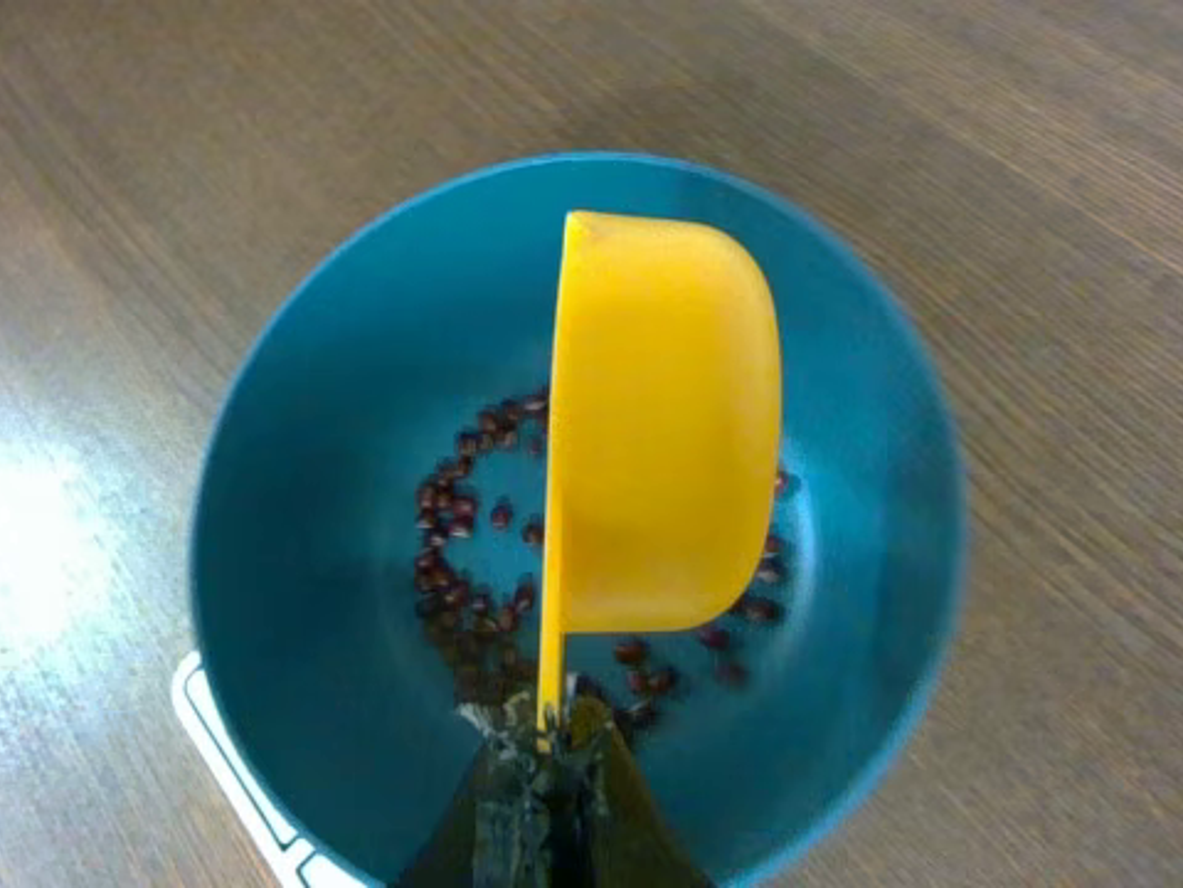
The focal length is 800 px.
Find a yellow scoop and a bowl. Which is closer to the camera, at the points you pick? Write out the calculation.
Yellow scoop: at (666, 336), depth ≈ 10.8 cm
Bowl: at (405, 341), depth ≈ 22.6 cm
Depths: 10.8 < 22.6
Answer: yellow scoop
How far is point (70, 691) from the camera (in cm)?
29.6
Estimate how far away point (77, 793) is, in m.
0.283
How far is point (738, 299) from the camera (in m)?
0.112
